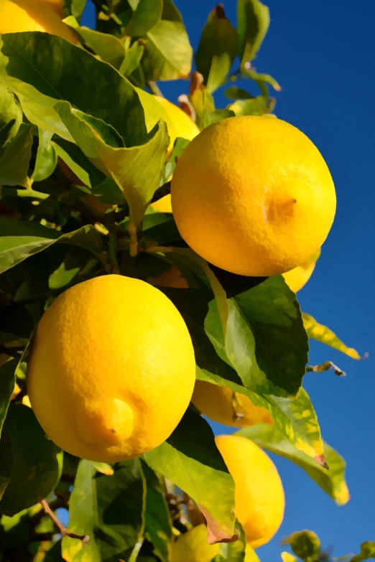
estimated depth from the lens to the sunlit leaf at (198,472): 14.0 inches.
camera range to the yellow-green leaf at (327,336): 16.6 inches.
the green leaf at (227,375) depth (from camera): 14.1 inches.
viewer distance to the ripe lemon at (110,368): 11.4 inches.
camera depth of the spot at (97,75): 13.3 inches.
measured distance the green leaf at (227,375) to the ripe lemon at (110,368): 3.2 inches.
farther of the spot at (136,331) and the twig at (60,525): The twig at (60,525).
